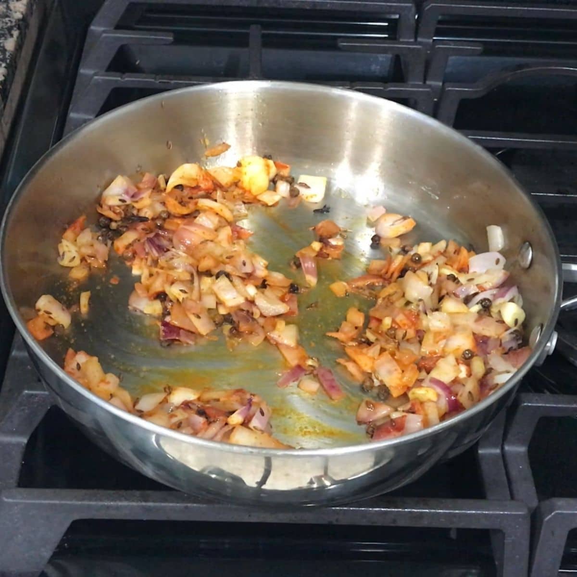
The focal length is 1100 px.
distance camera the white onion piece at (x=486, y=262)
22.9 inches.
So which is further, the spot at (x=133, y=443) or the red onion piece at (x=372, y=411)?
The red onion piece at (x=372, y=411).
What's the depth of the spot at (x=320, y=399) in this frame?
20.8 inches.
distance from camera to the spot at (x=324, y=370)?
21.2 inches.
12 inches: is the spot at (x=118, y=135) farther than that from the camera? (Y/N)
Y.
how far the white onion piece at (x=486, y=262) from the red onion piece at (x=372, y=411)
4.5 inches.
